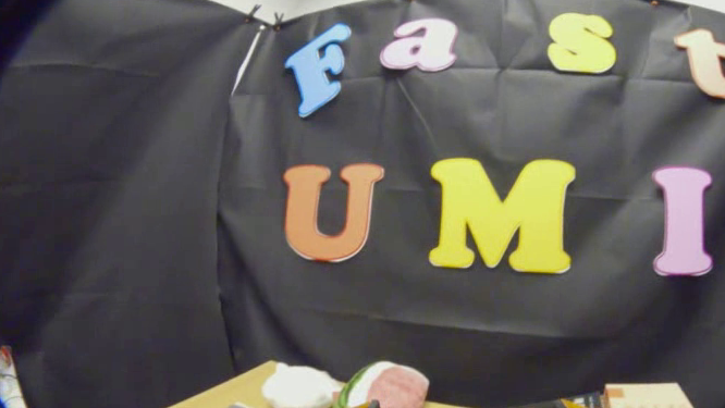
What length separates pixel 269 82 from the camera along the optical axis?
4.060 ft

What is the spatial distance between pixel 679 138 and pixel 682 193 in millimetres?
169

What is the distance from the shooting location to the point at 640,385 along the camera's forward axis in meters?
0.409

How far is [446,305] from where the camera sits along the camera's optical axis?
0.800 m

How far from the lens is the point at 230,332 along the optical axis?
1138 mm

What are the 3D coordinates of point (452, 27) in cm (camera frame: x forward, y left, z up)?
(92.0, -21.4, 62.3)

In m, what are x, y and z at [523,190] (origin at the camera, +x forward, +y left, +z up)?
(0.756, -0.368, 0.041)

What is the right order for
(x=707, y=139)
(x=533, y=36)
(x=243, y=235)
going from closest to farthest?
(x=707, y=139) → (x=533, y=36) → (x=243, y=235)

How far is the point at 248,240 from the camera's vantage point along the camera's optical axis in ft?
3.628

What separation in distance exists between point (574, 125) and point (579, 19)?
43.0 centimetres

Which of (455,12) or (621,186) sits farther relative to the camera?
(455,12)

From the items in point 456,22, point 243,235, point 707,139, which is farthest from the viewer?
point 243,235

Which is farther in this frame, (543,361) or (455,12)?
(455,12)

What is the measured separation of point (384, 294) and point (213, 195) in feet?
2.423

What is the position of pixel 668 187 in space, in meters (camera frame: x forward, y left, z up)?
(0.585, -0.691, 0.073)

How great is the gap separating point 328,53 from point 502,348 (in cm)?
116.8

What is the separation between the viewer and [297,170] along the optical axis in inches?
42.40

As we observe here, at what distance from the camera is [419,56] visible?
95.0 centimetres

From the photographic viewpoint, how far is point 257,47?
129.3 cm

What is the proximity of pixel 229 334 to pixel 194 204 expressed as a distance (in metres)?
0.526

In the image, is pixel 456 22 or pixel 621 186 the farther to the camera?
pixel 456 22

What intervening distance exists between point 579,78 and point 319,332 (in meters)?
1.069

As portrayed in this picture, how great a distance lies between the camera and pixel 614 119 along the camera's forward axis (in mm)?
677
